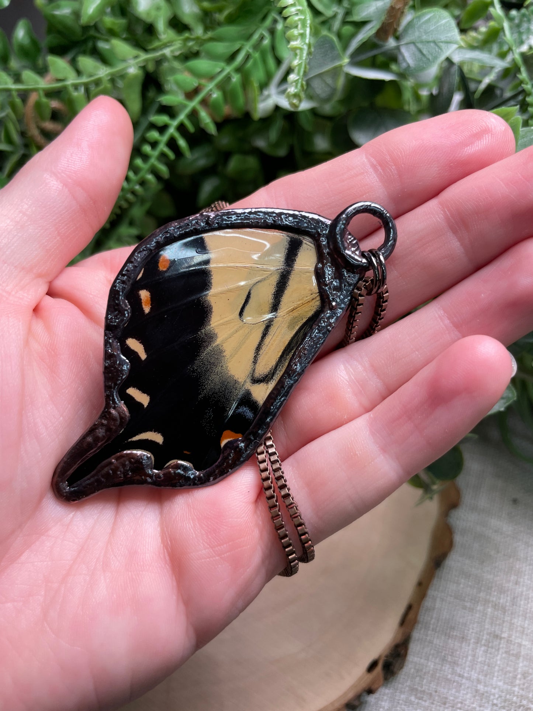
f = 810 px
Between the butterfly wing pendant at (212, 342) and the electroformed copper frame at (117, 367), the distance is 2.0 cm.
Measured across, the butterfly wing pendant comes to 4.4 cm.
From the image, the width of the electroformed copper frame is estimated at 4.4 cm.
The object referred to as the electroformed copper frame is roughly 8.8 cm long.
